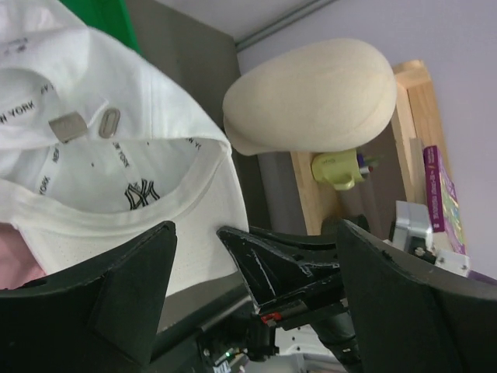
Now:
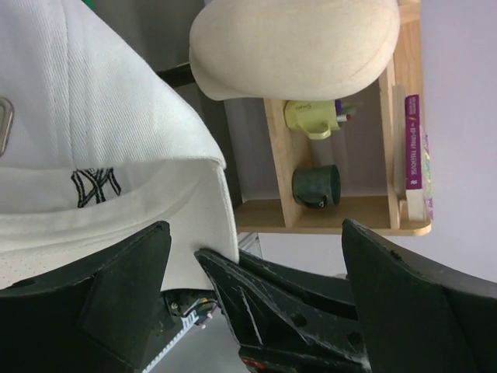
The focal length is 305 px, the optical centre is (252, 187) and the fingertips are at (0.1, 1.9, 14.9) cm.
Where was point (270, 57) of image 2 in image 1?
[285, 117]
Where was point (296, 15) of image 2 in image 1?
[302, 83]
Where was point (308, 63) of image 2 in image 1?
[317, 119]
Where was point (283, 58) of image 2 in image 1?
[296, 117]
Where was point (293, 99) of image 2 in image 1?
[310, 150]
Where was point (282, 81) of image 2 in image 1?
[297, 135]
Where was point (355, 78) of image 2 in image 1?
[359, 130]
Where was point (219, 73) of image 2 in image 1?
[246, 131]
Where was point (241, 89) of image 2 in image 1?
[265, 144]
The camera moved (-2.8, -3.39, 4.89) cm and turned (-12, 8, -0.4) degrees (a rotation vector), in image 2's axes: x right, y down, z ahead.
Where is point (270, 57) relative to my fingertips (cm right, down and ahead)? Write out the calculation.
Match in image 1: (285, 117)
Lens distortion: small
With the camera's turn undone = (285, 117) rotated by (12, -8, 0.4) degrees = (244, 46)
Disparity in x = 244 - 270 = -26 px
Pixels from centre = 244 - 252 = -8 px
Depth = (focal length × move right - pixels from centre × move ahead) / disparity = (305 × (-2.8) - (-8) × 4.89) / (-26) = (-854 - (-39.12)) / (-26) = -814.88 / (-26) = 31.3 cm
Right of the camera = (x - centre x) × depth / focal length = (270 - 252) × 31.3 / 305 = 1.8 cm
Down from the camera = (y - centre y) × depth / focal length = (57 - 187) × 31.3 / 305 = -13.3 cm
Offset = (right, down, depth) - fingertips = (1.8, -13.3, 31.3) - (0.1, 1.9, 14.9) = (1.7, -15.2, 16.4) cm
If I closed now, would that point be between the fingertips? no
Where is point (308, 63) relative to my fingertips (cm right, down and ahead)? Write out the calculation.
Match in image 1: (317, 119)
Lens distortion: small
With the camera's turn undone = (317, 119) rotated by (12, -8, 0.4) degrees = (277, 50)
Disparity in x = 277 - 308 = -31 px
Pixels from centre = 277 - 252 = 25 px
Depth = (focal length × move right - pixels from centre × move ahead) / disparity = (305 × (-2.8) - 25 × 4.89) / (-31) = (-854 - 122.25) / (-31) = -976.25 / (-31) = 31.5 cm
Right of the camera = (x - centre x) × depth / focal length = (308 - 252) × 31.5 / 305 = 5.8 cm
Down from the camera = (y - centre y) × depth / focal length = (63 - 187) × 31.5 / 305 = -12.8 cm
Offset = (right, down, depth) - fingertips = (5.8, -12.8, 31.5) - (0.1, 1.9, 14.9) = (5.7, -14.7, 16.6) cm
If I closed now, would that point be between the fingertips? no
